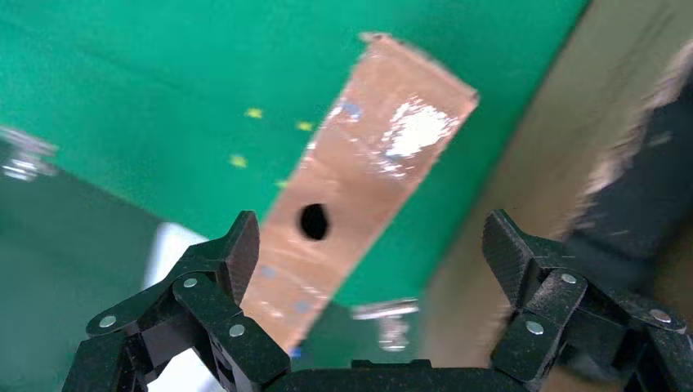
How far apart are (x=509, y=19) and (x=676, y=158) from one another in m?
0.215

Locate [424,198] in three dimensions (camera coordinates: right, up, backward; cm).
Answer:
(9.0, 0.1, -42.4)

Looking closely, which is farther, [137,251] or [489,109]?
[137,251]

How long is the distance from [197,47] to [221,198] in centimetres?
19.4

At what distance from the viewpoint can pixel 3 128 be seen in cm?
55.3

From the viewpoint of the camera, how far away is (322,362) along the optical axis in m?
0.563

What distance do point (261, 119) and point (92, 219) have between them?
365 mm

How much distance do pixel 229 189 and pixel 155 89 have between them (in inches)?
6.32

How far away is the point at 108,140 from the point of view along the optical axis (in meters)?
0.511

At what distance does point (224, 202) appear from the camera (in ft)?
1.623

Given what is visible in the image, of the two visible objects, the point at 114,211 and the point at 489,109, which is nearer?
the point at 489,109

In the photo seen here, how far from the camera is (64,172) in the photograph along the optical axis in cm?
55.7

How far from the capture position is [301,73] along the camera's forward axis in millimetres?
410

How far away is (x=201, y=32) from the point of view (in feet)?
1.399

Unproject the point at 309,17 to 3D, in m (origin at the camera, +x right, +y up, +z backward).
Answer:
(-0.043, 0.200, -0.388)

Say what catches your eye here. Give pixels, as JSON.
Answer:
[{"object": "box", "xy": [359, 189]}]

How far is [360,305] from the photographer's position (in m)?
0.500
